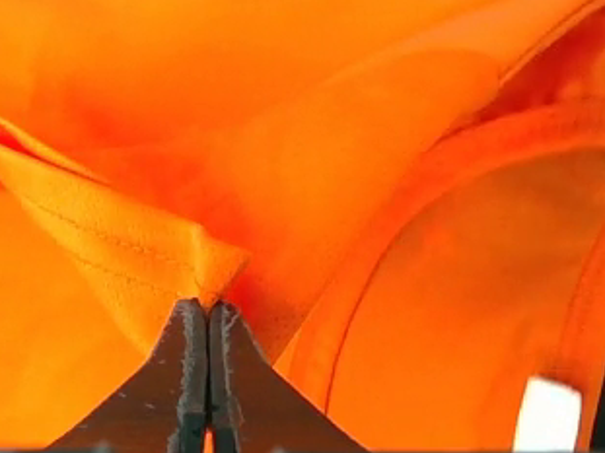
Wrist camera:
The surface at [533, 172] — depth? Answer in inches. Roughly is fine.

10

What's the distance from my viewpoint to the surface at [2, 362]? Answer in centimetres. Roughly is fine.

29

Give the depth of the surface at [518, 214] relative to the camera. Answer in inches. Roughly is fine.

10

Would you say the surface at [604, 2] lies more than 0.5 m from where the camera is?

nope

